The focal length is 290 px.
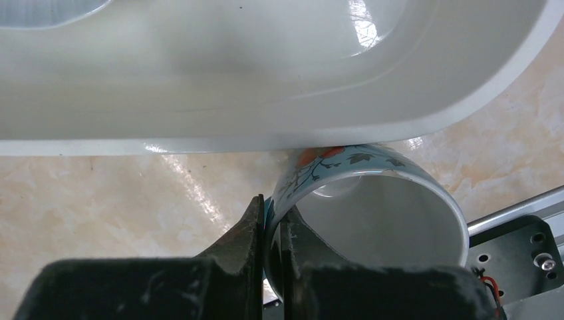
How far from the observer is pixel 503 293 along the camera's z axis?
0.236m

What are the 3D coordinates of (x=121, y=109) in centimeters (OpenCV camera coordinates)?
(-11.7, -3.8, 20.8)

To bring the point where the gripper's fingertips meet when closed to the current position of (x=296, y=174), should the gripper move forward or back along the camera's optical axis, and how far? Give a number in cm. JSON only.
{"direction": "back", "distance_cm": 2.3}

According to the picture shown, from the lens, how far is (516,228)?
0.215 m

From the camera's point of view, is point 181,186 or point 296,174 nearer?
point 296,174

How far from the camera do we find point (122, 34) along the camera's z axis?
18.7 cm

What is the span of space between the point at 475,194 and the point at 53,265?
9.91 inches

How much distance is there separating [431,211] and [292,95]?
0.361ft

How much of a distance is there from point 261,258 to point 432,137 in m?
0.175

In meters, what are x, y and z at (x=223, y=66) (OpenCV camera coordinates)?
(-0.039, -0.064, 0.191)

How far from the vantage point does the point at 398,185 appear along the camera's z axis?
0.159m

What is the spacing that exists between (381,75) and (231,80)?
0.098 metres

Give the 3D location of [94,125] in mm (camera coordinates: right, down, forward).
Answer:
(-105, -21, 160)

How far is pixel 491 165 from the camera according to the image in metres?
0.206

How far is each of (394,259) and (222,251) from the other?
4.16 inches

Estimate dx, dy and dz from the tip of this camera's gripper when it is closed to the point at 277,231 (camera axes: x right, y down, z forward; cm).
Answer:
(0.2, 0.6, -3.8)

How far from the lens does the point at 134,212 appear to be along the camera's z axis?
24.2cm

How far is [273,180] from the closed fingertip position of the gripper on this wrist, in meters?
0.073

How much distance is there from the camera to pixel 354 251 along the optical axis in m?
0.163

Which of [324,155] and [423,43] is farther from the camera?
[423,43]

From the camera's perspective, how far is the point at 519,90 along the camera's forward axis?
18.7 centimetres

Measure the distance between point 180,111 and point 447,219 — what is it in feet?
0.565

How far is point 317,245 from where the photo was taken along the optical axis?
3.33 inches

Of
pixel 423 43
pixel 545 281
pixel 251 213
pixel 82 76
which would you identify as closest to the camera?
pixel 251 213

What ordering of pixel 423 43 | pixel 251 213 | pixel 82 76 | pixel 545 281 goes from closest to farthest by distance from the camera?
pixel 251 213 → pixel 423 43 → pixel 82 76 → pixel 545 281

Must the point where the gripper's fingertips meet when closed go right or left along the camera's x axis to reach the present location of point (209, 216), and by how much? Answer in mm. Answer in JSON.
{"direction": "left", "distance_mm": 57}

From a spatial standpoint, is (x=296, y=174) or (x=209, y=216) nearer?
(x=296, y=174)
